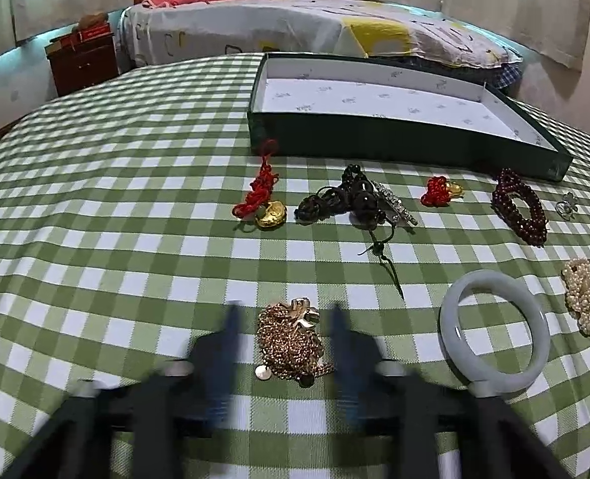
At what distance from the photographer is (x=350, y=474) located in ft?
0.291

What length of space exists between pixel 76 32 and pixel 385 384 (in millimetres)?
2324

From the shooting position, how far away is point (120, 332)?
12.4 cm

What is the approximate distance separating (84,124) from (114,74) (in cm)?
186.6

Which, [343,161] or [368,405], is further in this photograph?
[343,161]

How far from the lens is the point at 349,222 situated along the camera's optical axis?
0.182 m

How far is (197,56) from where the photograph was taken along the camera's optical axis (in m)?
0.948

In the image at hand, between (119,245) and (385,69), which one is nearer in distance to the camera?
(119,245)

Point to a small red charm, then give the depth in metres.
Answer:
[439, 190], 0.197 metres

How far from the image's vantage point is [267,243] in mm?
168

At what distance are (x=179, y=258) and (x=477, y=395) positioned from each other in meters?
0.148

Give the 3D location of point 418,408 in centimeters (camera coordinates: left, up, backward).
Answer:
(-3.1, -4.2, -6.4)

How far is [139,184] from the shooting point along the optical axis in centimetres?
20.2

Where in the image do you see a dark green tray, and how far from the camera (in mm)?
(391,131), 213 mm

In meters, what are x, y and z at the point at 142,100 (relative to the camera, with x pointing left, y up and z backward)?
(0.191, 0.175, -0.327)

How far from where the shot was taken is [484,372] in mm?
107

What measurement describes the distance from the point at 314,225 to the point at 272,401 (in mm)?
102

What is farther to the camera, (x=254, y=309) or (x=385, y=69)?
(x=385, y=69)

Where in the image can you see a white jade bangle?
[493,331]

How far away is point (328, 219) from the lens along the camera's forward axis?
0.183 m
